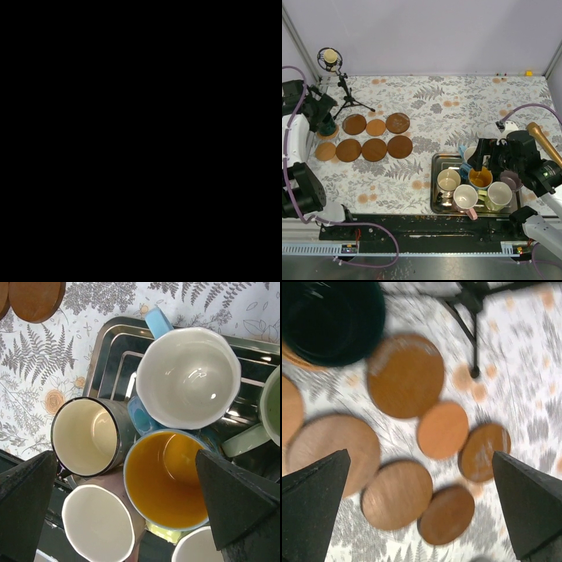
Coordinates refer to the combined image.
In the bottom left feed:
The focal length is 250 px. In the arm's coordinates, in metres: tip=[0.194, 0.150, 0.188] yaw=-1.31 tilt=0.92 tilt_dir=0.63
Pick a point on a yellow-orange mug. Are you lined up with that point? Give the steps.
Yellow-orange mug: at (163, 477)
Going straight down, the gripper lands at: (190, 434)
Offset right in the picture ≈ -0.023 m
Offset up in the picture ≈ -0.048 m
Picture right, in the arm's axes = (cos(yaw), sin(yaw)) = (cos(-1.31), sin(-1.31)) = (0.258, -0.966)
Picture up, in the arm's axes = (-sin(yaw), cos(yaw)) = (0.966, 0.258)
Move = offset right · picture right + offset up · picture up = -0.023 · (0.258, -0.966) + (-0.048) · (0.966, 0.258) = (-0.052, 0.010) m
New position = tip + move = (0.194, 0.150) + (-0.052, 0.010) = (0.142, 0.160) m
Length of the move = √((-0.052)² + 0.010²) = 0.053 m
Lined up (within 0.02 m)? 0.053 ≥ 0.02, so no
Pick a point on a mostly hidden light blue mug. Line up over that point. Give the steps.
Mostly hidden light blue mug: at (159, 321)
Going straight down, the gripper lands at: (190, 434)
Offset right in the picture ≈ -0.006 m
Offset up in the picture ≈ 0.106 m
Picture right, in the arm's axes = (cos(yaw), sin(yaw)) = (cos(-1.31), sin(-1.31)) = (0.258, -0.966)
Picture up, in the arm's axes = (-sin(yaw), cos(yaw)) = (0.966, 0.258)
Move = offset right · picture right + offset up · picture up = -0.006 · (0.258, -0.966) + 0.106 · (0.966, 0.258) = (0.101, 0.033) m
New position = tip + move = (0.194, 0.150) + (0.101, 0.033) = (0.295, 0.183) m
Length of the move = √(0.101² + 0.033²) = 0.106 m
Lined up before moving (within 0.02 m)? 0.106 ≥ 0.02, so no
